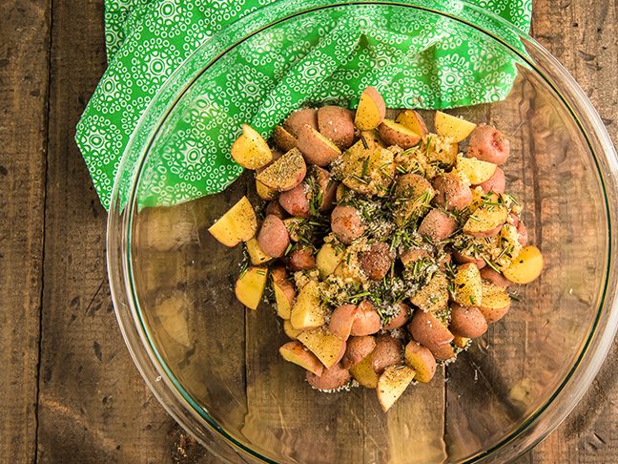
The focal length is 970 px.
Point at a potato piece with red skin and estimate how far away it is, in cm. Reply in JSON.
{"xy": [431, 334], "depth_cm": 56.2}
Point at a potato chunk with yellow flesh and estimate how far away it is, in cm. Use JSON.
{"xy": [236, 224], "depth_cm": 58.1}
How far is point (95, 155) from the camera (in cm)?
60.9
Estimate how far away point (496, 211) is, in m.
0.562
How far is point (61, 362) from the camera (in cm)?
63.0
